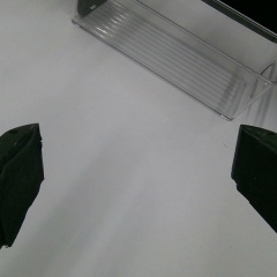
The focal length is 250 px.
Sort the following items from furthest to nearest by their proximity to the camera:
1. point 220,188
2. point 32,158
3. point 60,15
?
point 60,15
point 220,188
point 32,158

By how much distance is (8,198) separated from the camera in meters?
0.07

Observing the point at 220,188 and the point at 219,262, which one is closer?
the point at 219,262

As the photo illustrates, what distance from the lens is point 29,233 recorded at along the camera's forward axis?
0.19 metres

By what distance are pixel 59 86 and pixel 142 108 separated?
9.7 centimetres

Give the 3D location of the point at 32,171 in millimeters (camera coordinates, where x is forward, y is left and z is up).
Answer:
(86, 37, -12)

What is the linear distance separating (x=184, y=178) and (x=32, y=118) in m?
0.17

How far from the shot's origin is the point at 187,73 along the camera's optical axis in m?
0.35

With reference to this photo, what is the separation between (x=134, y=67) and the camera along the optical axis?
1.062 ft

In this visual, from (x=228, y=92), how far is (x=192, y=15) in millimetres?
168

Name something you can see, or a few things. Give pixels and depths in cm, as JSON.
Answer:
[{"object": "tray", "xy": [200, 57], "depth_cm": 37.5}]

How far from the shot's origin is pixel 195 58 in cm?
36.9

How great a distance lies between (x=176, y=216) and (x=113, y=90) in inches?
6.10

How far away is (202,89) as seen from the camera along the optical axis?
1.115ft

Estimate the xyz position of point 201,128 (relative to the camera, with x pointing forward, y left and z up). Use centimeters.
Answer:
(30.5, -7.5, 1.2)

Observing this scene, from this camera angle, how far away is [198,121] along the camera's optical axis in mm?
309

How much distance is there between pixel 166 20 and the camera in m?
0.27

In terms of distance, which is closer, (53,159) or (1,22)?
(53,159)
